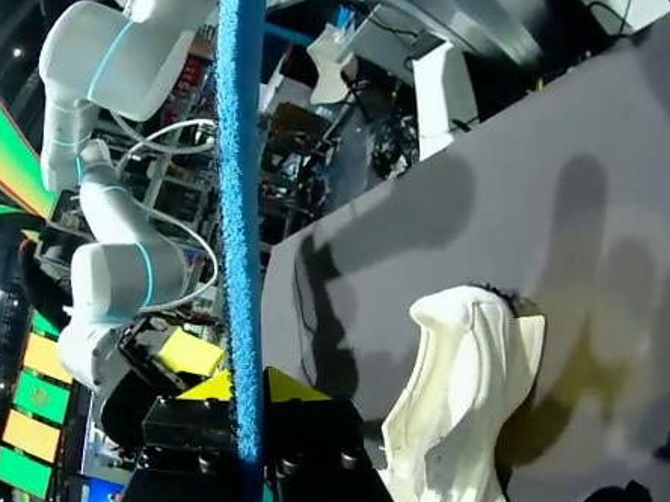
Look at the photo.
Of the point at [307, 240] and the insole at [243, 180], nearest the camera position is the insole at [243, 180].
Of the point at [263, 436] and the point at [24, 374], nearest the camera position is the point at [263, 436].
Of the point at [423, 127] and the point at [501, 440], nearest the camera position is the point at [501, 440].
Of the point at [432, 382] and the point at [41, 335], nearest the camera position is the point at [432, 382].
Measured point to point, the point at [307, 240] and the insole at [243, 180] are 746 mm apart.
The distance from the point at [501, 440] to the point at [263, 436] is 260 mm.
